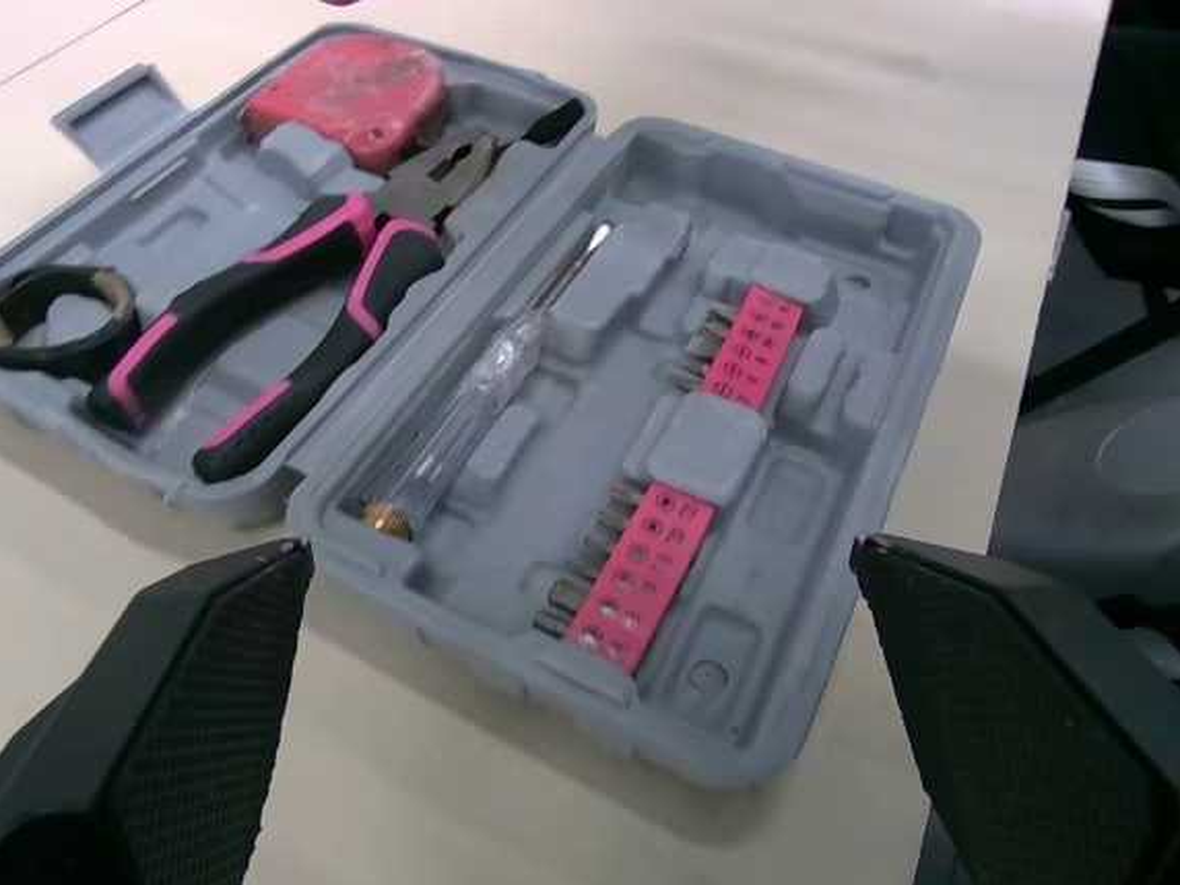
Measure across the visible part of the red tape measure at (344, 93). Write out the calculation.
Real span ≈ 5.8 cm
Endpoints: (280, 76), (437, 119)
Span in pixels = sqrt((437 - 280)^2 + (119 - 76)^2) = 163 px
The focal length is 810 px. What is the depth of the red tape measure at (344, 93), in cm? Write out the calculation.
Distance from the camera = focal length * real span / span in pixels = 810 * 5.8 / 163 = 28.8 cm
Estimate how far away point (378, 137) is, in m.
0.270
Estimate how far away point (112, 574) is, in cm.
19.0
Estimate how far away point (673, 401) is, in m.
0.206
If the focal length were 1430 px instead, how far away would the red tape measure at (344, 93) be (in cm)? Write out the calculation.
Distance from the camera = focal length * real span / span in pixels = 1430 * 5.8 / 163 = 50.9 cm
